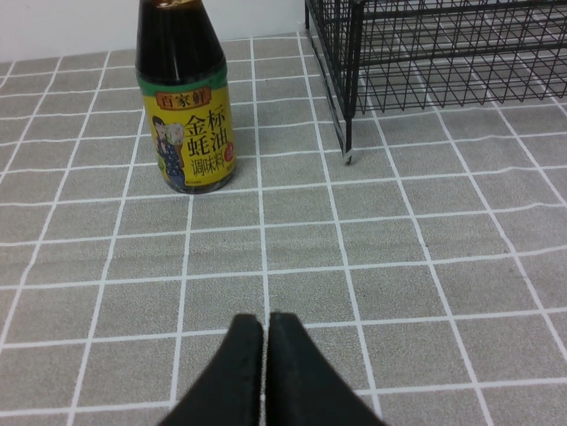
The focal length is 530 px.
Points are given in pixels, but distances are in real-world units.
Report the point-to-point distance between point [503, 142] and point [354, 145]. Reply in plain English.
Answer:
The 3D distance between point [503, 142] and point [354, 145] comes to 11.5 centimetres.
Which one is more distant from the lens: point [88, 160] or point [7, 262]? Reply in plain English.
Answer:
Comparing point [7, 262] and point [88, 160], the more distant object is point [88, 160].
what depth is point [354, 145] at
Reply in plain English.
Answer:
In camera coordinates, point [354, 145] has a depth of 42.7 centimetres.
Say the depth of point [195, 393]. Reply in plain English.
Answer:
The depth of point [195, 393] is 8.2 centimetres.
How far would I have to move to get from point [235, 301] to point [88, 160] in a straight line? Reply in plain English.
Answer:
A string stretched from point [235, 301] to point [88, 160] would measure 19.3 centimetres.
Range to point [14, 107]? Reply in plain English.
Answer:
Point [14, 107] lies at roughly 48.7 centimetres from the camera.
